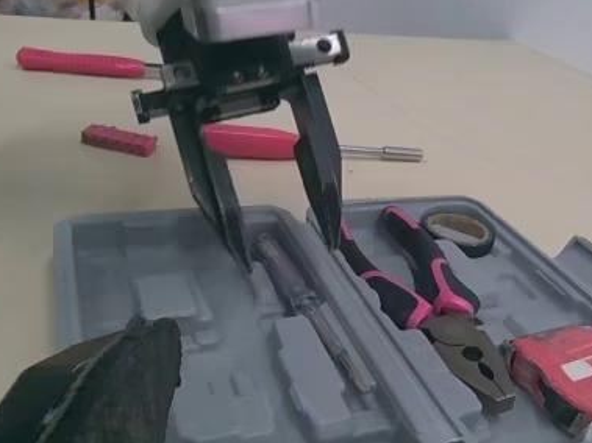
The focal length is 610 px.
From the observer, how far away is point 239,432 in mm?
203

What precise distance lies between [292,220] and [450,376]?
125mm

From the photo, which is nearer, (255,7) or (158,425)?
(158,425)

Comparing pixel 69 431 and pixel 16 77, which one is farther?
pixel 16 77

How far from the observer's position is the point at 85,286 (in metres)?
0.276

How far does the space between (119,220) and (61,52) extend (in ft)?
1.028

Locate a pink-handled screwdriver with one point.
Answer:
[261,139]

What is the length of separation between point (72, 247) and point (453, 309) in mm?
176

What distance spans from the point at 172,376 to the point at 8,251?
0.804 ft

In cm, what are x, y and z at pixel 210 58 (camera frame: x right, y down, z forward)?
(-3.2, -6.2, 24.4)

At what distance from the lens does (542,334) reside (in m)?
0.261

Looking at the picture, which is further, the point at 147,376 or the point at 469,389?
the point at 469,389

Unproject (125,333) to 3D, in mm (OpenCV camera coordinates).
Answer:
(-23, 15, 84)

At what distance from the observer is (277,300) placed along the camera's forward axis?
0.282 metres

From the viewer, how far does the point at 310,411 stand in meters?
0.217

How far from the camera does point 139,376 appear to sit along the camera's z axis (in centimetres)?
8.3

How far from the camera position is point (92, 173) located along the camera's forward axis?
0.397m

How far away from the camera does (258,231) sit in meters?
0.325
